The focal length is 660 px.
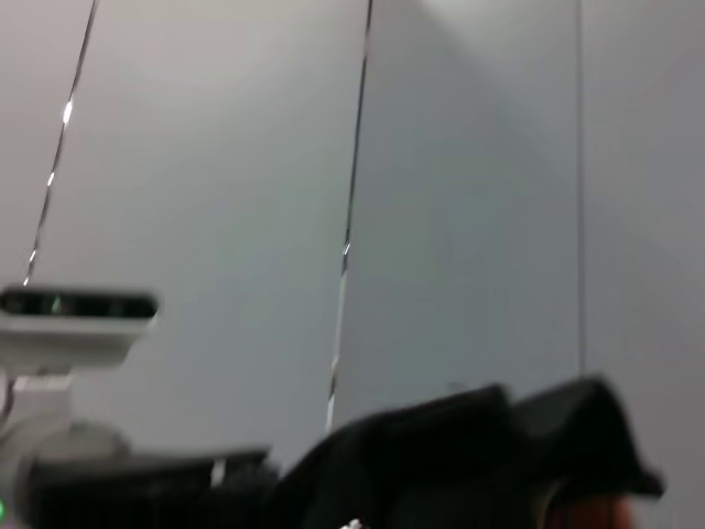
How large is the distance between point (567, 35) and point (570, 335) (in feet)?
1.120

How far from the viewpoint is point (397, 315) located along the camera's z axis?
84.6cm

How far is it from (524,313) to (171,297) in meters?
0.417

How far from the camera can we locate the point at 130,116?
819 mm

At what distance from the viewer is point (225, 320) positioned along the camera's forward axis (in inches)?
33.23

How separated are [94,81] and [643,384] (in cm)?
68.5

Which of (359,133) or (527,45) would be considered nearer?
(527,45)

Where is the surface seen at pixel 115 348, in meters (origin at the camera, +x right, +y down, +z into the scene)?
(-0.135, 0.046, 0.370)

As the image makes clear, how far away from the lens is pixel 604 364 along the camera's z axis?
24.50 inches

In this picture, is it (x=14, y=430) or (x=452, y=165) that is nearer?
(x=14, y=430)

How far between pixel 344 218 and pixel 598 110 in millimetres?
390

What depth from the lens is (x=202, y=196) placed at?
0.852m

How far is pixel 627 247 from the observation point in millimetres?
634

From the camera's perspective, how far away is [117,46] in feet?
2.707

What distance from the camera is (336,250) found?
94.7 cm

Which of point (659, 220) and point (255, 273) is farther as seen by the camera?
point (255, 273)

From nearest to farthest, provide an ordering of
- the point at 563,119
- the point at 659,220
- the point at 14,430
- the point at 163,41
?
the point at 14,430, the point at 659,220, the point at 563,119, the point at 163,41

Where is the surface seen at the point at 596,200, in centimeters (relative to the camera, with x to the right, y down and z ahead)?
(23.7, -6.6, 67.3)

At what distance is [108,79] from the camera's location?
812mm

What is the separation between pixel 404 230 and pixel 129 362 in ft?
1.229

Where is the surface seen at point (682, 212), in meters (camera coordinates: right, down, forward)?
(0.288, -0.048, 0.602)

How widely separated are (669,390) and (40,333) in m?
0.486

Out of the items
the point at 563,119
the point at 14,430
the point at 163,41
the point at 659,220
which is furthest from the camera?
the point at 163,41
